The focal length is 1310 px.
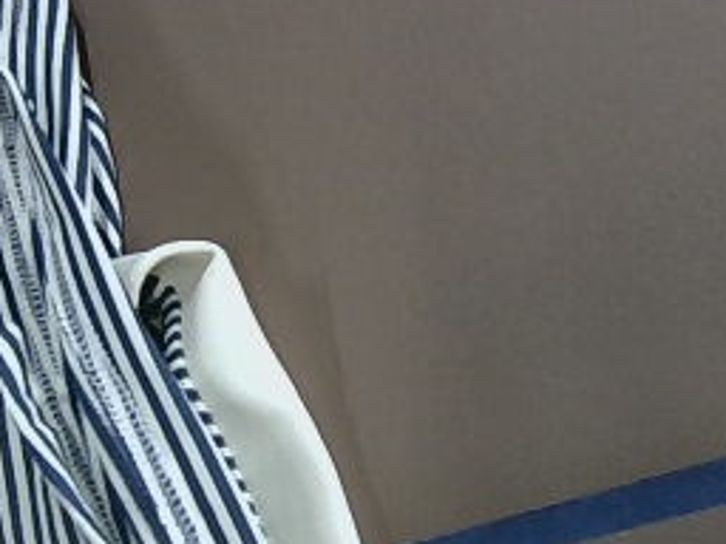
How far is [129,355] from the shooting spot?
0.337 m

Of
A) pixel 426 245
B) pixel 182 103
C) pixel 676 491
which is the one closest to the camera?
pixel 676 491

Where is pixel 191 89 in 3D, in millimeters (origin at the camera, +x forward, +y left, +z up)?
(396, 51, 54)

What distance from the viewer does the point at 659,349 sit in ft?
0.966

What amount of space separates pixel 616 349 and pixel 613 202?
38mm

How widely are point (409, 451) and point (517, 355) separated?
0.116 feet

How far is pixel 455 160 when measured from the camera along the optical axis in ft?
1.117

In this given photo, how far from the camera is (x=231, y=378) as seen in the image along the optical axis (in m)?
0.336

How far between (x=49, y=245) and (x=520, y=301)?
5.22 inches

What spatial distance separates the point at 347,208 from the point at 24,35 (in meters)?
0.128

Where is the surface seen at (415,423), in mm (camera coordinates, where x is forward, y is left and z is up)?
(319, -13, -37)

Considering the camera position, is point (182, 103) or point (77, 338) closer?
point (77, 338)

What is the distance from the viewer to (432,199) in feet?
1.114

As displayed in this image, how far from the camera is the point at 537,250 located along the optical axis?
319 mm

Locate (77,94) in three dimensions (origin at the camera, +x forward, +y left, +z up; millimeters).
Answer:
(399, 85, 53)

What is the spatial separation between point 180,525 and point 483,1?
159 mm

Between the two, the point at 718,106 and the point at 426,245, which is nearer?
the point at 718,106

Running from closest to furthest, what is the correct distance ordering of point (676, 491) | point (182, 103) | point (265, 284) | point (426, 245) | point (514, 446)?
point (676, 491) < point (514, 446) < point (426, 245) < point (265, 284) < point (182, 103)

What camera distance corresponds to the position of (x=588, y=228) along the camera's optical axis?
1.031 feet

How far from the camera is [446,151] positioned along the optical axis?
0.343m

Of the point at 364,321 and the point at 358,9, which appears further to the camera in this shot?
the point at 358,9

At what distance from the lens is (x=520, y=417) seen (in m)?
0.305

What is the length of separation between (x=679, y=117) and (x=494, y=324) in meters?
0.066
